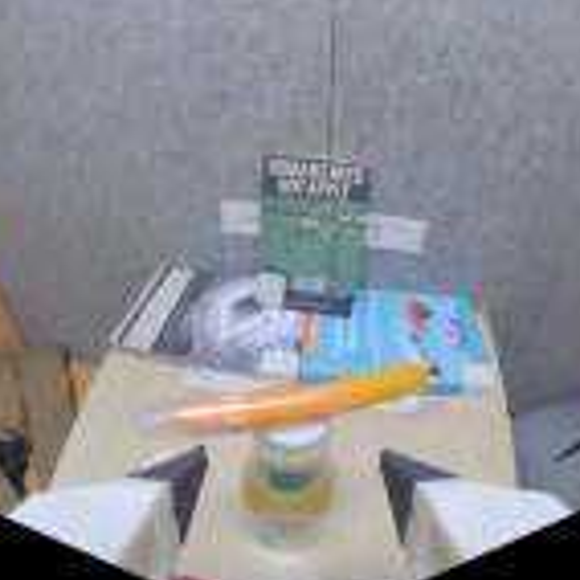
How far is the point at 443,30 from me, looking through this camera?
The scene depth at the point at 443,30 is 32.1cm.
Which has the lower depth value, the upright sign near 316,230 or the pale table near 467,426?
Of the upright sign near 316,230 and the pale table near 467,426, the one in front from the camera's view is the pale table.
Need depth of the blue booklet near 410,336 from the camera.
In this image, the depth of the blue booklet near 410,336 is roughly 46.8cm.
Is the point at 533,341 or the small bottle near 292,488 the nearer one?
In the comparison between the point at 533,341 and the small bottle near 292,488, the closer to the camera is the small bottle near 292,488.
How far away does the dark magazine near 206,316 sit from the point where this was shot?
From where the picture was taken, the dark magazine near 206,316 is about 49.6cm away.
How far away does the point at 537,185 sit from the point where this was shot?
In this image, the depth of the point at 537,185 is roughly 41.4cm.
Which is closer: the point at 275,59, the point at 63,365?
Between the point at 275,59 and the point at 63,365, the lens is nearest to the point at 275,59.
Estimate the camera's range to the point at 55,206.
The depth of the point at 55,206 is 54.9cm.
